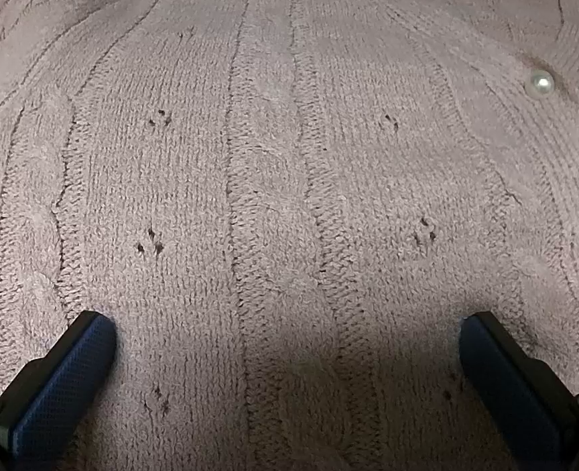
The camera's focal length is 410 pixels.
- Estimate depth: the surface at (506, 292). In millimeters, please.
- ~97 mm
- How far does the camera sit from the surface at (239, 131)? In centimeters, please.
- ~11.7 cm
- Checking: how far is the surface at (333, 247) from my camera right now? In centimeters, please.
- ~10.2 cm
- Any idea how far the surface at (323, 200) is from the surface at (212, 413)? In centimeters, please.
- ~6.0 cm
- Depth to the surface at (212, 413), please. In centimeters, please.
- ~8.4 cm
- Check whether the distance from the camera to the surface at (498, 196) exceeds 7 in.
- no
